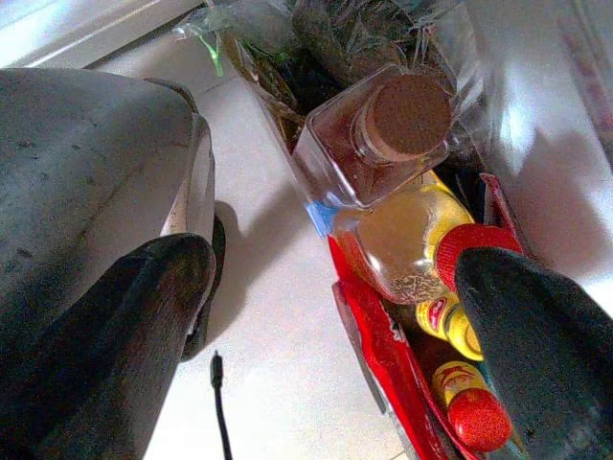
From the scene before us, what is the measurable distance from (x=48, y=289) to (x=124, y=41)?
0.53 meters

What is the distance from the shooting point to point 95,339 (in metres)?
0.06

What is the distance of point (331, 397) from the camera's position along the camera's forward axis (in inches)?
24.85

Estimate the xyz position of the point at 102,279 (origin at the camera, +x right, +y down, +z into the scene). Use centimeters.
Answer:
(-3.8, 1.0, 7.1)

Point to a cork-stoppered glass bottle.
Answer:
(377, 134)

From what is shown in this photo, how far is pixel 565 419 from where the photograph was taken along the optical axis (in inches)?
2.47

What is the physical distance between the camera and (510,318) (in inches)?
3.01

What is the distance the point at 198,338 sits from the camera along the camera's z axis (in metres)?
0.63

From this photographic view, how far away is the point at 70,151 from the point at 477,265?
10.9 cm

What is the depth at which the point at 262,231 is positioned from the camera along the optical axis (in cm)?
63.6

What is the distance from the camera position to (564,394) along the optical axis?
0.06m

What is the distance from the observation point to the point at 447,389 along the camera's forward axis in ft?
0.94

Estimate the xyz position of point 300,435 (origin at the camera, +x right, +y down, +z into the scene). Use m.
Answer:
(-0.011, 0.343, 0.631)

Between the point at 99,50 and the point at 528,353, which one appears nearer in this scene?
the point at 528,353

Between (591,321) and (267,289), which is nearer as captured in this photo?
(591,321)

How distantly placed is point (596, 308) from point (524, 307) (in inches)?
0.43

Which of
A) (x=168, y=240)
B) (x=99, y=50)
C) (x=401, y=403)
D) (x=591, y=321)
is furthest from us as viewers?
(x=99, y=50)

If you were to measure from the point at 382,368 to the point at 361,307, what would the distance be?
0.05 metres
